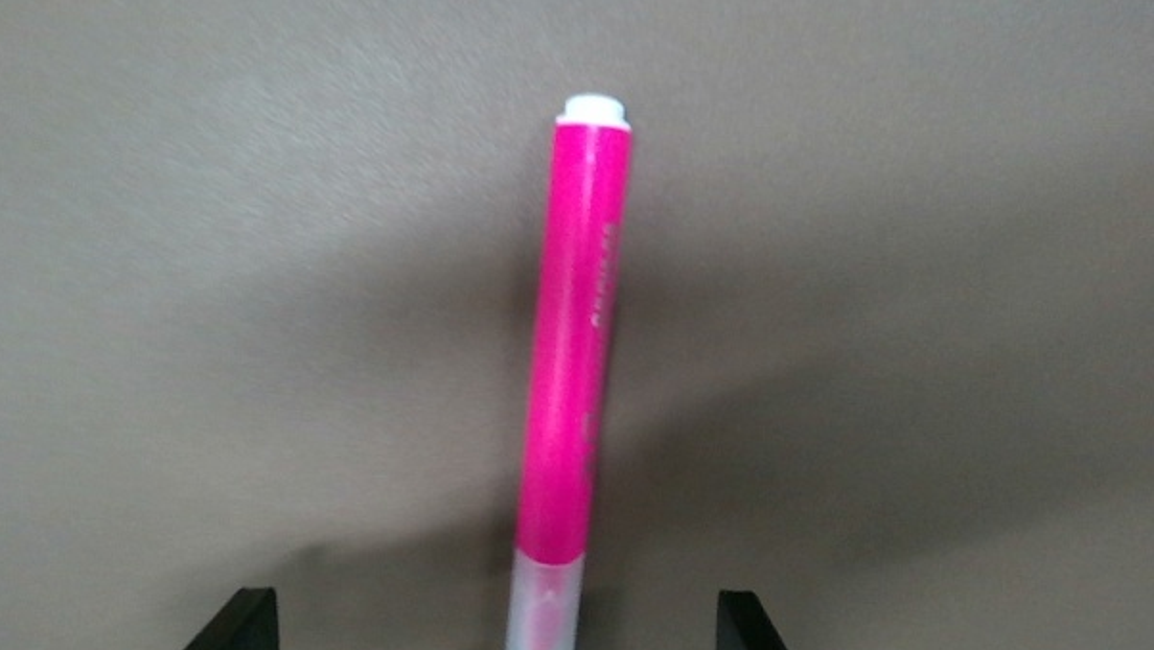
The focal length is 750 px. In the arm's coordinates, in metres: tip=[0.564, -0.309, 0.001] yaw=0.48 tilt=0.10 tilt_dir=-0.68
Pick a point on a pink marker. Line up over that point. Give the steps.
Pink marker: pixel (589, 175)
Spot straight below the gripper: (500, 590)
Gap right in the image ≈ 0.019 m
Gap up in the image ≈ 0.094 m
Image right, in the arm's axes = (cos(yaw), sin(yaw)) = (cos(0.48), sin(0.48)) = (0.887, 0.462)
Image up, in the arm's axes = (-sin(yaw), cos(yaw)) = (-0.462, 0.887)
Move = gap right × image right + gap up × image up = 0.019 × (0.887, 0.462) + 0.094 × (-0.462, 0.887) = (-0.027, 0.092) m
New position = tip + move = (0.564, -0.309) + (-0.027, 0.092) = (0.537, -0.217) m
Distance to move = √((-0.027)² + 0.092²) = 0.096 m
Lined up before the move (within 0.02 m)? 0.096 ≥ 0.02, so no
